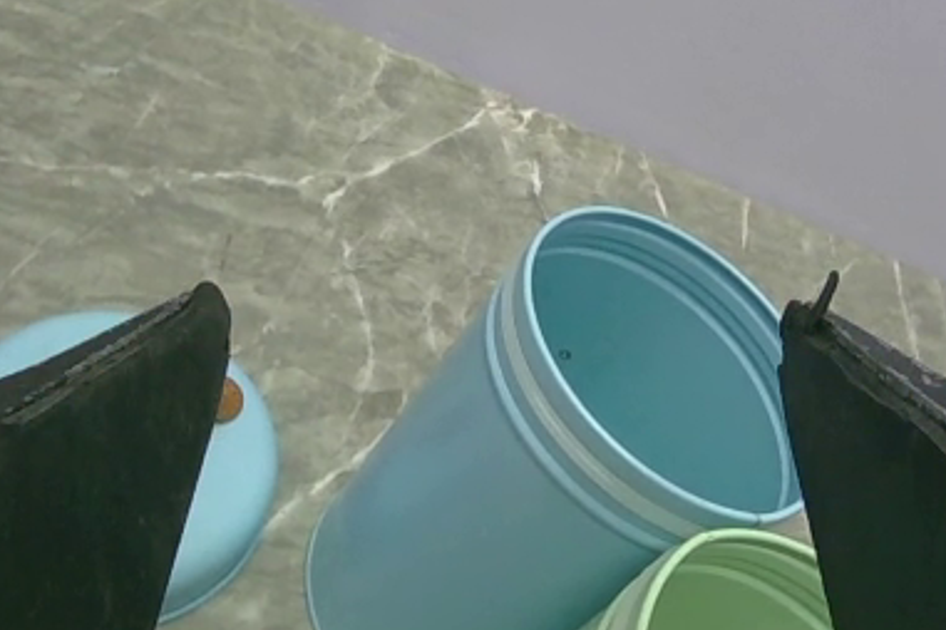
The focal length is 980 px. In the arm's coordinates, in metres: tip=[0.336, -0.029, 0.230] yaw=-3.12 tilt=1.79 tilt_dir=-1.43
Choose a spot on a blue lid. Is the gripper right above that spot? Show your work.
Blue lid: at (234, 492)
Where the gripper would land: below the picture
Error right in the picture ~ -0.001 m
Error up in the picture ~ 0.091 m
Picture right, in the arm's axes = (cos(yaw), sin(yaw)) = (cos(-3.12), sin(-3.12)) = (-1.000, -0.022)
Picture up, in the arm's axes = (-sin(yaw), cos(yaw)) = (0.022, -1.000)
Move = error right * picture right + error up * picture up = -0.001 * (-1.000, -0.022) + 0.091 * (0.022, -1.000) = (0.003, -0.091) m
Target = tip + move = (0.336, -0.029) + (0.003, -0.091) = (0.339, -0.120) m
Distance to move = sqrt(0.003**2 + (-0.091)**2) = 0.091 m
Lined up (within 0.02 m)? 0.091 >= 0.02, so no
